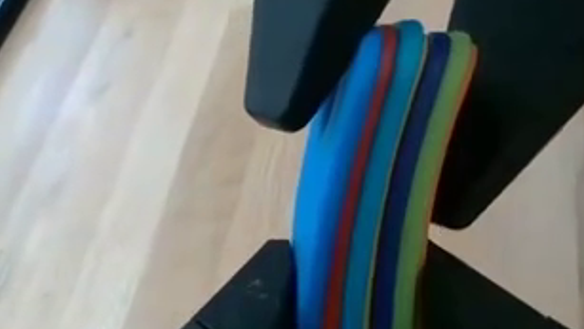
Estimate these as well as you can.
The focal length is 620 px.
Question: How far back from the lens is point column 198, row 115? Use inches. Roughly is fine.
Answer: Roughly 13 inches.

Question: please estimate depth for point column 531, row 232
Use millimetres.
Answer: Roughly 190 millimetres.

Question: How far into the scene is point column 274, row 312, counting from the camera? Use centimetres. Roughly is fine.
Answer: Roughly 8 centimetres.

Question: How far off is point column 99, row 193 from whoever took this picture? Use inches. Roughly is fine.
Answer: Roughly 13 inches.

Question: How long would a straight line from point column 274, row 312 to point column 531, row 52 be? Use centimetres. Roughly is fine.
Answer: Roughly 7 centimetres.

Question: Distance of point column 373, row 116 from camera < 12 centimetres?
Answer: Yes.

